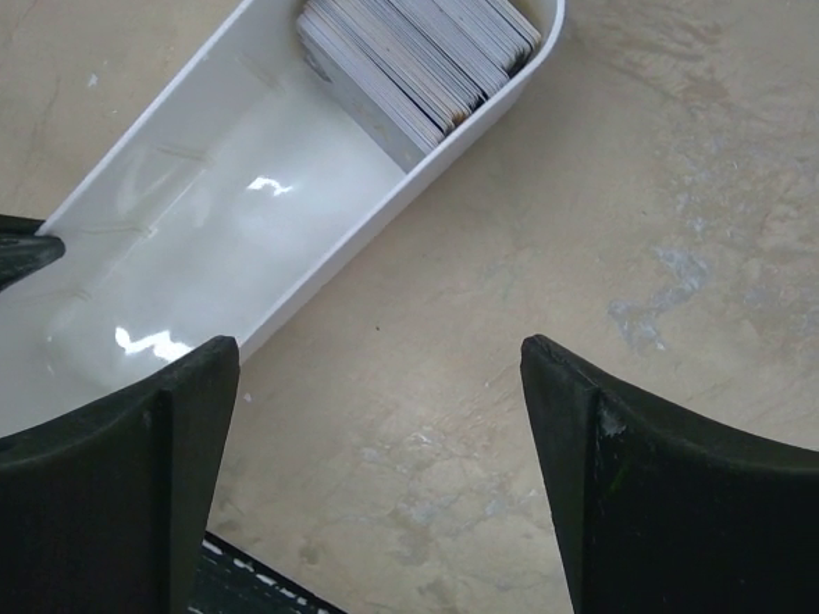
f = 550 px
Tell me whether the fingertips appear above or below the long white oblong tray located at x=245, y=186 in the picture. Below
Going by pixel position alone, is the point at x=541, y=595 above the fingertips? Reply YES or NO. NO
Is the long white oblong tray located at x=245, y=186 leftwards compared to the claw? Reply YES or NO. YES
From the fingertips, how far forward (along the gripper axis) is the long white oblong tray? Approx. 16.3 centimeters
